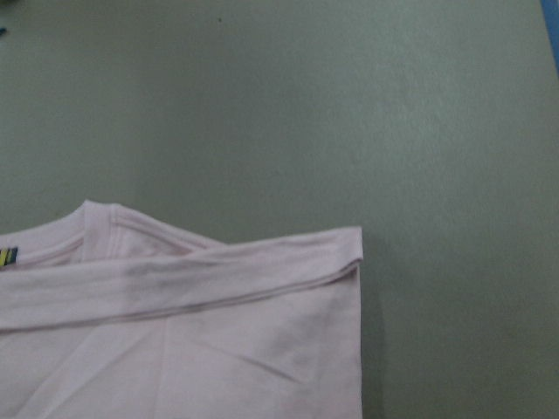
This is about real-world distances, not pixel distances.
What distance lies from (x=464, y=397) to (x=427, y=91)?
0.17m

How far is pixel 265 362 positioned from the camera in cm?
22.2

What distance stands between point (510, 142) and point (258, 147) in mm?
150

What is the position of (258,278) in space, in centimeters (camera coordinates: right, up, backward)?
(-1.3, -4.1, -23.5)

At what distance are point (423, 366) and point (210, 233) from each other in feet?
0.46

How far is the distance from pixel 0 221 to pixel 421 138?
0.28m

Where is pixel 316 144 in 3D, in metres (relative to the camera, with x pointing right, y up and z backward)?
(0.023, 0.040, -0.254)

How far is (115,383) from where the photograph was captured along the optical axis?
0.759 ft

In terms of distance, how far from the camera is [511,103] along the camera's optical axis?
24.1 cm

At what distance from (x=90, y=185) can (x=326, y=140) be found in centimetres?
16.0

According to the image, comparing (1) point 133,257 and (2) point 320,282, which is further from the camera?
(1) point 133,257

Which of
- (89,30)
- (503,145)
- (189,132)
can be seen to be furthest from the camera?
(89,30)

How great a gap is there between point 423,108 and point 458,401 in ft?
0.54

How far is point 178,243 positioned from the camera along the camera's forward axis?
0.25 meters

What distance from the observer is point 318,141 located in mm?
254

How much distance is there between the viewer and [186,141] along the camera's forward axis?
269 millimetres

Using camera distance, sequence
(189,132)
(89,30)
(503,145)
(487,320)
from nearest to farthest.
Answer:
(487,320)
(503,145)
(189,132)
(89,30)

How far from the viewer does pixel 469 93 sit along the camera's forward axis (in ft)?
0.81

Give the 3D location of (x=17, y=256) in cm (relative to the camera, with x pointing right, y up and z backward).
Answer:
(-17.3, -3.2, -26.6)

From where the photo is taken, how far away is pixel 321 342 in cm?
22.2

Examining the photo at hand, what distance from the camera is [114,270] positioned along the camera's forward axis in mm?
252

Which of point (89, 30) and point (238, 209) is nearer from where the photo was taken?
point (238, 209)

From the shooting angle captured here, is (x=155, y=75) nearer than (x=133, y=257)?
No
